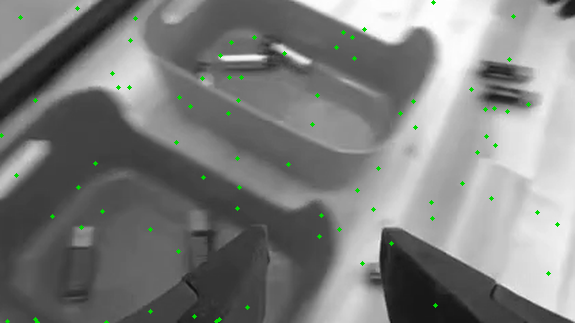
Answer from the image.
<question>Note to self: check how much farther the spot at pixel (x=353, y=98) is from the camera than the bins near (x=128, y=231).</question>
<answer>8.5 centimetres.</answer>
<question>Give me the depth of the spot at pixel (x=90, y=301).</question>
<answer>28.3 centimetres.</answer>
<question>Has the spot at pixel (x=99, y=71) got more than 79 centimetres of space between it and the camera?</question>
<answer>No.</answer>
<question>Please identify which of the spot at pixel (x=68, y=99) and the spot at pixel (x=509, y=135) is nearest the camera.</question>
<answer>The spot at pixel (x=68, y=99).</answer>
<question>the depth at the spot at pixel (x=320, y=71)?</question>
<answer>40.8 centimetres.</answer>
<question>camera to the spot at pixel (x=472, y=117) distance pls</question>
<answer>40.2 centimetres.</answer>
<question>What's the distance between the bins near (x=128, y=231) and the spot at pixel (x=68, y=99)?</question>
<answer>9.8 centimetres.</answer>
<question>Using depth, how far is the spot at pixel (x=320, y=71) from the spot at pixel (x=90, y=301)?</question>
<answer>26.8 centimetres.</answer>
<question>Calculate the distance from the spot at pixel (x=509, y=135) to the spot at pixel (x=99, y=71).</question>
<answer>37.1 centimetres.</answer>
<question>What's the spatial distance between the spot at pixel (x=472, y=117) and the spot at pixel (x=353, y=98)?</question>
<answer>11.2 centimetres.</answer>
